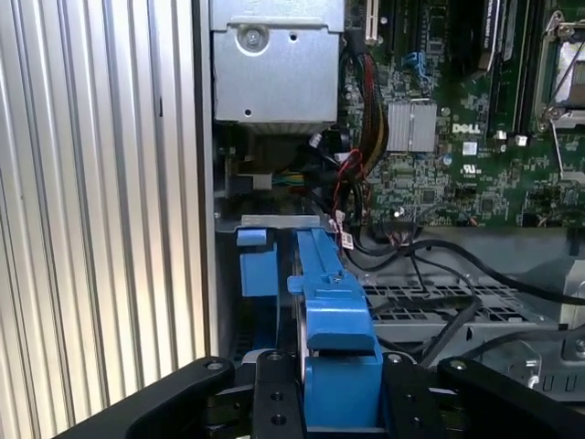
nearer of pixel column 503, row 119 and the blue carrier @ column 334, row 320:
The blue carrier @ column 334, row 320
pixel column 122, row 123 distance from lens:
33.4 cm
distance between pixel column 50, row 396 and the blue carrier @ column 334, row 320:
40.7 cm
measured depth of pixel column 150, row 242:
35.4 cm
